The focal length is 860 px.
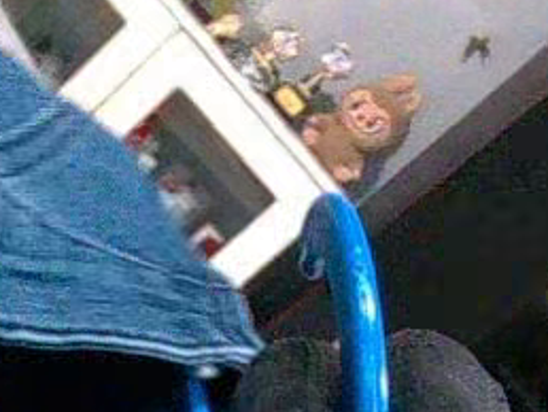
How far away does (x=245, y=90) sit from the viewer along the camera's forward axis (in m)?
1.27

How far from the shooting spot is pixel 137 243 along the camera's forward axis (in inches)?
7.62

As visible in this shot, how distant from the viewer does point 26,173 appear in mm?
190

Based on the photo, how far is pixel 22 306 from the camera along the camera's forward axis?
156 mm

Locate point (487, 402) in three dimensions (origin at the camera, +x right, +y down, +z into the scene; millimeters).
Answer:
(20, 18, 77)

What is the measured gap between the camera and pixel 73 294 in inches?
6.47

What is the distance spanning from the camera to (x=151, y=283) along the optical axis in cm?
18.1

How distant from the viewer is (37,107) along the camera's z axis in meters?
0.22

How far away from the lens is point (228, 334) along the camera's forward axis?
178 mm

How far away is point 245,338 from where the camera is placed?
181mm
